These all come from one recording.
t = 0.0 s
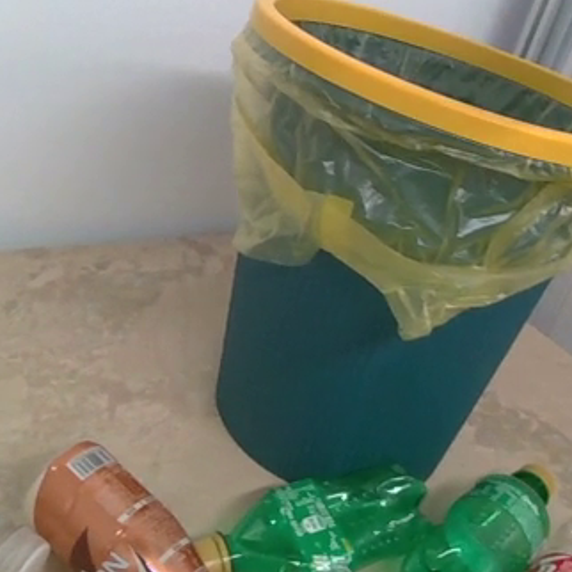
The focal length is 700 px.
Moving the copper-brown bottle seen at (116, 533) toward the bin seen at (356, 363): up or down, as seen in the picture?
Up

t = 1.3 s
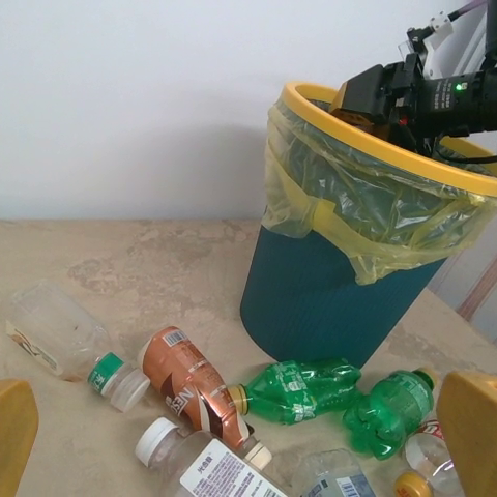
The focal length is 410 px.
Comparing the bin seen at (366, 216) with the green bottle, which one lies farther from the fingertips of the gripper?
The green bottle

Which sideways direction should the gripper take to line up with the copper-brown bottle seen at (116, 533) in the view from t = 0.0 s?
Left

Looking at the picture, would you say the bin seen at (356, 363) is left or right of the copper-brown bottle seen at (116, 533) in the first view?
Right

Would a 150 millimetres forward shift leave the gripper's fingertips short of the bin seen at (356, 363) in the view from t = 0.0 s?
Yes

